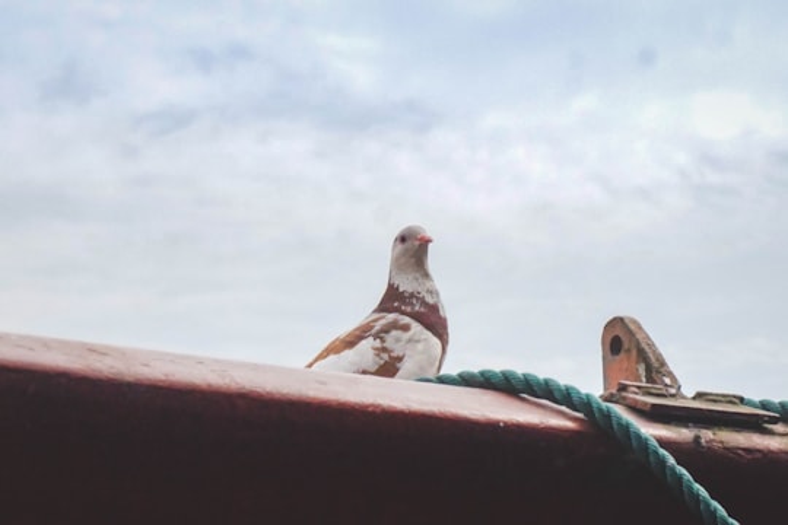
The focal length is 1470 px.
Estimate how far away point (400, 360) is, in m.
1.818
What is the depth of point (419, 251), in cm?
207.4
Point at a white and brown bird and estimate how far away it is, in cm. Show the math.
Pixel: (397, 321)
Endpoints: (369, 374), (431, 238)
Size in the image = sqrt((431 - 369)^2 + (374 - 238)^2) = 149 px
True size: about 19.0 cm
Depth = focal length * true size / size in the image = 1470 * 19.0 / 149 = 187.4 cm
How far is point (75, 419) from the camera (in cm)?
89.7
